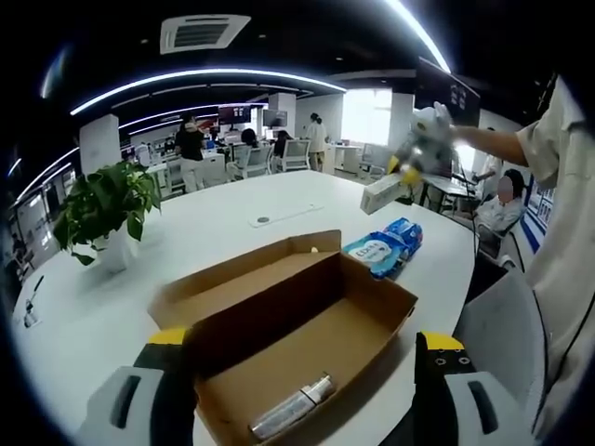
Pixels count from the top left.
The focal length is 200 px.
the brown cardboard shoe box at x=307, y=325 or the carton at x=383, y=193 nearer camera:
The brown cardboard shoe box.
depth at the blue pack at x=383, y=246:
16.8 inches.
depth separation the surface at x=456, y=347 to the surface at x=391, y=107:
136.3 inches.
distant one of the surface at x=259, y=226, the surface at x=194, y=267:
The surface at x=259, y=226.
the surface at x=250, y=146 distance from viewpoint:
91.3 inches.
estimated depth of the surface at x=192, y=342:
7.5 inches.
